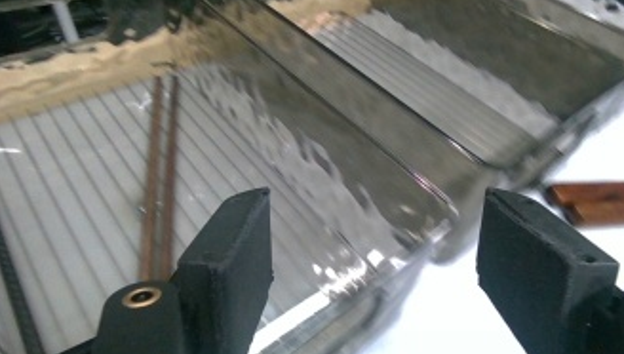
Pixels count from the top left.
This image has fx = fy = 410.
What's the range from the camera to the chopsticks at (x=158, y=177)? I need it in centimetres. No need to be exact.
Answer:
Looks like 24 centimeters.
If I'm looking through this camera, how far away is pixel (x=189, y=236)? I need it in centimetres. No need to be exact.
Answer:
Somewhere near 22 centimeters.
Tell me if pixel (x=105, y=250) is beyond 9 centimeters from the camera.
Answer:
Yes.
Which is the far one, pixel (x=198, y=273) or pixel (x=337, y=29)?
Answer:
pixel (x=337, y=29)
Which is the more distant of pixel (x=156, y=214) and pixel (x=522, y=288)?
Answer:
I'd go with pixel (x=156, y=214).
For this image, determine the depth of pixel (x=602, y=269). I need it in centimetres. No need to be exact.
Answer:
It's 6 centimeters away.
